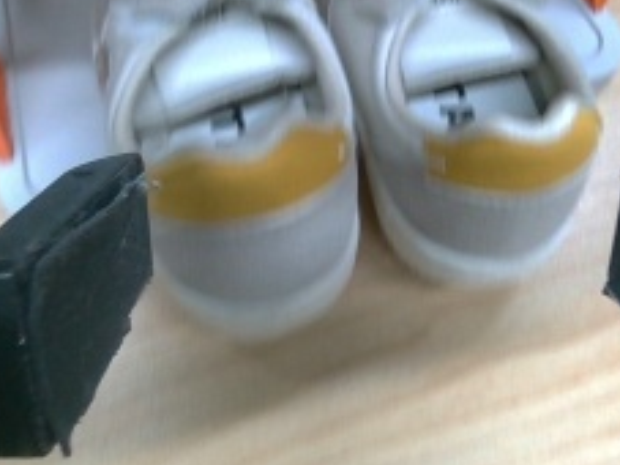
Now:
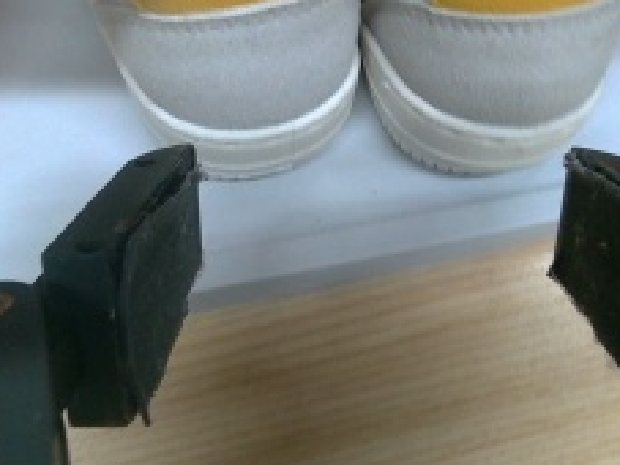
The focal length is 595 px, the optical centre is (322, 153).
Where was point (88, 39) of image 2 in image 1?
hidden
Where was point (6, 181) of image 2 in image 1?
[79, 124]
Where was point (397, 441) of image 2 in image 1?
[370, 266]
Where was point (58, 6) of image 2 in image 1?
out of view
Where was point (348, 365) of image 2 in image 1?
hidden
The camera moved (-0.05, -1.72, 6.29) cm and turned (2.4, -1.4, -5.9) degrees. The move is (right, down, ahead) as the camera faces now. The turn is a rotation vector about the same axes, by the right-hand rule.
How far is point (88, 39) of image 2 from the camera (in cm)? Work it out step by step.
In image 1: hidden, so can't triangulate
Depth ≈ 17.5 cm
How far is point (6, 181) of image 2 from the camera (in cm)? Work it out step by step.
In image 1: (79, 124)
Lens distortion: small
With the camera's turn undone = (79, 124) rotated by (-2.4, 1.4, 5.9) degrees = (99, 125)
Parallax in x = 99 - 6 = 93 px
Pixels from centre = 99 - 322 = -223 px
Depth = (focal length × move right - pixels from centre × move ahead) / parallax = (595 × (-0.05) - (-223) × 6.29) / 93 = (-29.75 - (-1402.67)) / 93 = 1372.92 / 93 = 14.8 cm
